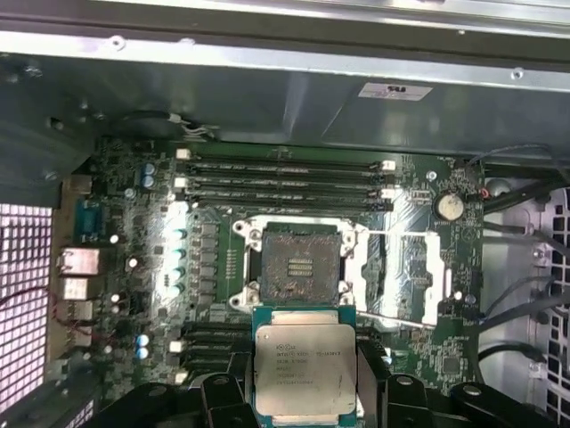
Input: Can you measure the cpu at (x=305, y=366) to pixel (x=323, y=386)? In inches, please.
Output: 0.5 in
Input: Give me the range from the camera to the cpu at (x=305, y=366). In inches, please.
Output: 5.9 in
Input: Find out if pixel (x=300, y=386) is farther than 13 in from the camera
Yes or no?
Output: no
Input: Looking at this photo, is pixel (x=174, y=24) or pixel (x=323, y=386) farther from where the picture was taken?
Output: pixel (x=323, y=386)
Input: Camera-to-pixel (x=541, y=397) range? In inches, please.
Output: 11.3 in
